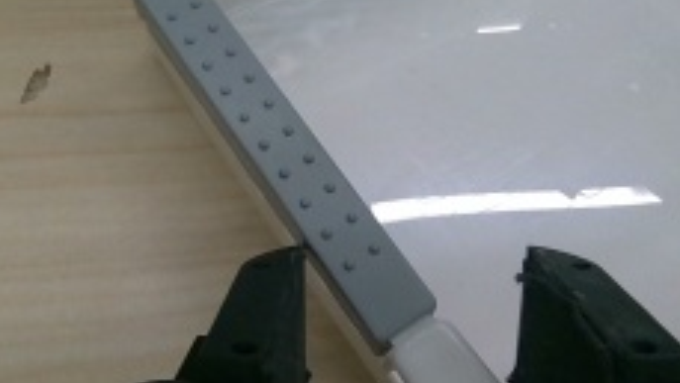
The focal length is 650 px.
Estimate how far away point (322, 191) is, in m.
0.120
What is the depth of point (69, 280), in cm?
17.7
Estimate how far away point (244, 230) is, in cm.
18.8
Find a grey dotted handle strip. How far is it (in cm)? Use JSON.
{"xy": [387, 298], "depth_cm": 10.8}
